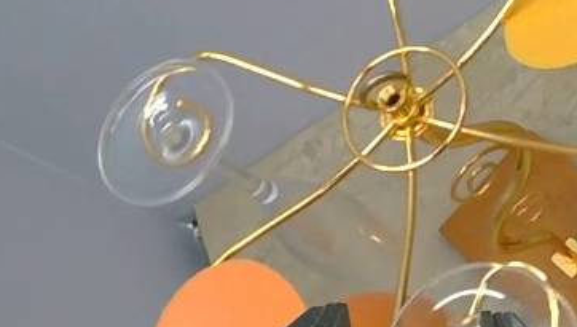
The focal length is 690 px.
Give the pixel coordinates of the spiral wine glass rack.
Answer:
(399, 107)

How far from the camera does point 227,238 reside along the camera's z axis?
0.75 m

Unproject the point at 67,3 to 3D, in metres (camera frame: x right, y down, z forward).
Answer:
(-0.160, -0.119, 0.576)

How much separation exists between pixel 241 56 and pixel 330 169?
0.468ft

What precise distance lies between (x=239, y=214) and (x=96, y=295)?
17.3 cm

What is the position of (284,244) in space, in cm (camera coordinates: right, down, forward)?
(-0.1, 8.2, 70.5)

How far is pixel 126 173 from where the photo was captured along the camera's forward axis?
27.46 inches

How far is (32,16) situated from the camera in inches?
22.69

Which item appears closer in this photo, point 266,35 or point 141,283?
point 266,35

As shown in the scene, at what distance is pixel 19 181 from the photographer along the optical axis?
2.117ft

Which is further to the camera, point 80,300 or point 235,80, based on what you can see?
point 235,80

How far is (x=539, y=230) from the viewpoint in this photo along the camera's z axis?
1.772 feet

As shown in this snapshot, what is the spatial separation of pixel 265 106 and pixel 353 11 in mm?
132

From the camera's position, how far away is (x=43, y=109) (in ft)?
2.12

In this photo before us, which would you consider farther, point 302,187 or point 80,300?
point 302,187

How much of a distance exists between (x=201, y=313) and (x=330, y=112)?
47.1 cm

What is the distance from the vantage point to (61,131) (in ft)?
2.19

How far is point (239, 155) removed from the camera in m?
0.76
